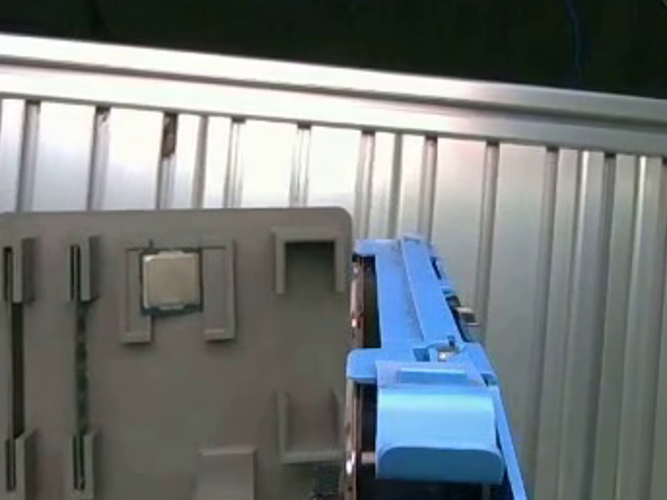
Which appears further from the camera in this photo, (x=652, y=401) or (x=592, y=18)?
(x=592, y=18)

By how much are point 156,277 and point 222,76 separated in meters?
0.125

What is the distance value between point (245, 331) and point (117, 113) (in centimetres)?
15.0

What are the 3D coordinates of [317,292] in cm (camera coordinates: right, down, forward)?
(-0.9, 2.5, 46.7)

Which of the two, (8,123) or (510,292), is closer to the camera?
(8,123)

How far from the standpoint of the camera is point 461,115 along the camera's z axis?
0.479 meters

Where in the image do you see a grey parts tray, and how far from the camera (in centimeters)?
[125,407], 46.0 centimeters

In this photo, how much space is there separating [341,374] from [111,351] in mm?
135

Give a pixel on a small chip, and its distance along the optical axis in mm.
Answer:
(166, 281), 450 mm

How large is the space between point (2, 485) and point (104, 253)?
0.136 metres

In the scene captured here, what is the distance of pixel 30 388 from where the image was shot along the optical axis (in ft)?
1.489

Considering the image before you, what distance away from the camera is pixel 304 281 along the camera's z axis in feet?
1.528

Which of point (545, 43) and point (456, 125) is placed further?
point (545, 43)

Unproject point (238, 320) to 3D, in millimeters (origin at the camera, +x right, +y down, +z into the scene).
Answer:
(-56, 41, 463)

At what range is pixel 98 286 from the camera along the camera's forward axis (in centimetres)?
45.2

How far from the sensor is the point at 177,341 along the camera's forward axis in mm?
461

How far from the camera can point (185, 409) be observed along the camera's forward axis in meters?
0.463

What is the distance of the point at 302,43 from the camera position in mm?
1291

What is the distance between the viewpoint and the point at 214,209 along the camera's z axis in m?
0.462

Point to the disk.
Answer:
[434,487]
